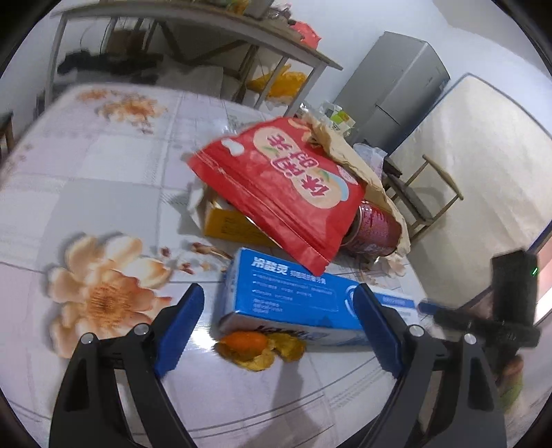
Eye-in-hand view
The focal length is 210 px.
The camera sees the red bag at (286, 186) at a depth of 17.0 cm.
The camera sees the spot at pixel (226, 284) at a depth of 13.6 cm.
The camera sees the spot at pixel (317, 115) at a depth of 148.5 cm.
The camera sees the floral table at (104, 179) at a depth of 14.8 cm.
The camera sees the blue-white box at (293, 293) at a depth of 12.8 cm.
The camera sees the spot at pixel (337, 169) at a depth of 21.4 cm.
